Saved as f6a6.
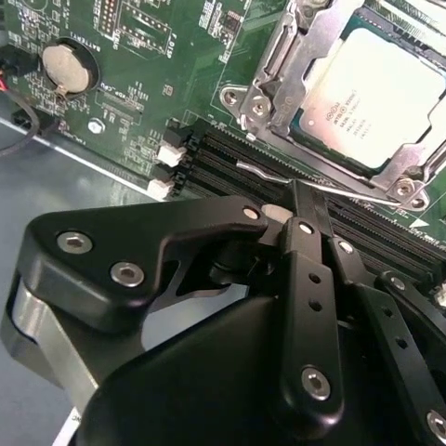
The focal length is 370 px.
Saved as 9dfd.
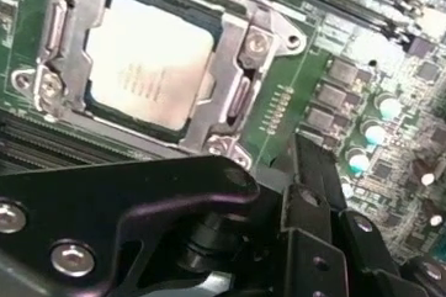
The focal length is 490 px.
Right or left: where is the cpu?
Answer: left
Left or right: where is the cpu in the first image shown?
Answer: right
